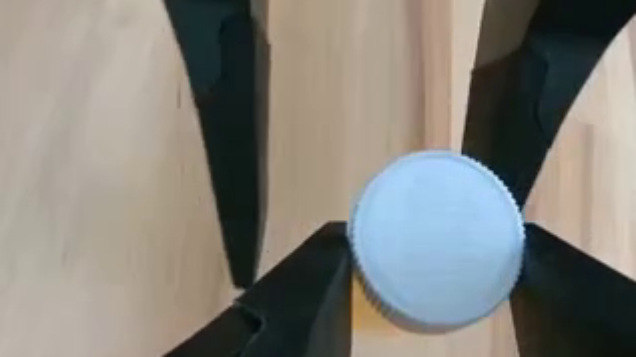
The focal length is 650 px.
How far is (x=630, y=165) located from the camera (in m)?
0.325

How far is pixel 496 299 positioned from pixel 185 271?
18.1 centimetres

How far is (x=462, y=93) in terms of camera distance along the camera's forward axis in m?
0.313

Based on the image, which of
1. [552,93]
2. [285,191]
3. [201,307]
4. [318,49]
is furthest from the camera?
[318,49]

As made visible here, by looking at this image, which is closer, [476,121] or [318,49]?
[476,121]

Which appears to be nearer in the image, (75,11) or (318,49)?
(75,11)

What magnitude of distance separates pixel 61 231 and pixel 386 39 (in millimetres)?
167

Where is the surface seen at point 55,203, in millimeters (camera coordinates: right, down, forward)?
(-96, 9, 248)

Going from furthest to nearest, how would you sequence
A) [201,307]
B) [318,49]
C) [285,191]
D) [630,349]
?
1. [318,49]
2. [285,191]
3. [201,307]
4. [630,349]

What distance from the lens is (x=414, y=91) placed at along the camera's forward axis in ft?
1.000

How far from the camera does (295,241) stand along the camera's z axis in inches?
10.52

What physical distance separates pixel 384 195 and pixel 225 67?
1.59 inches

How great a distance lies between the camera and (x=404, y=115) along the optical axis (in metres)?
0.299

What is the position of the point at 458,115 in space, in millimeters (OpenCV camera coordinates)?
(69, -31, 307)

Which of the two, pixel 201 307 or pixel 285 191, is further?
pixel 285 191

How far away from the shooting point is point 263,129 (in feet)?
0.415

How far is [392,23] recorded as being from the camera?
0.314 metres

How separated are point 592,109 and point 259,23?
26.3 centimetres

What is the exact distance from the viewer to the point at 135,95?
0.884 ft

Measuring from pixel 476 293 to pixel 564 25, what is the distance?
0.181 ft

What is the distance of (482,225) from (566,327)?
19mm

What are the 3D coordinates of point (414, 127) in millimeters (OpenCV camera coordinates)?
(46, -24, 298)

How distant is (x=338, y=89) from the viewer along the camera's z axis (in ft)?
0.967
